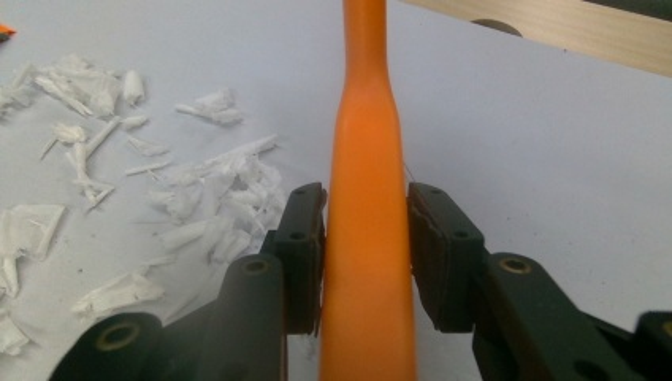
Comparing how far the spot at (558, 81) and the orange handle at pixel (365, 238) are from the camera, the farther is the spot at (558, 81).
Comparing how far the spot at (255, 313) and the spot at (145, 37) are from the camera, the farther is the spot at (145, 37).
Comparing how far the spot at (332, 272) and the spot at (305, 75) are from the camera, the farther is the spot at (305, 75).
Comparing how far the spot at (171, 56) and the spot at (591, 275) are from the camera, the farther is the spot at (171, 56).
